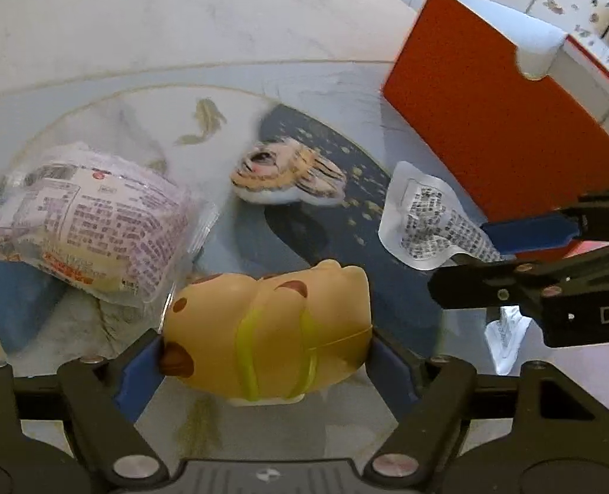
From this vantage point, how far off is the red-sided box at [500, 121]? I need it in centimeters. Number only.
27.3
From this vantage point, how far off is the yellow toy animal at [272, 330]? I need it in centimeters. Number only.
13.0
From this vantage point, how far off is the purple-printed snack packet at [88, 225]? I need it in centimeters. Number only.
14.2
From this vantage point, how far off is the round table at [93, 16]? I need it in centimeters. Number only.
30.1
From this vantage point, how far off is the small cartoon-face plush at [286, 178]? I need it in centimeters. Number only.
21.5
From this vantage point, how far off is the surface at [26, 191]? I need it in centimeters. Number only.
14.7
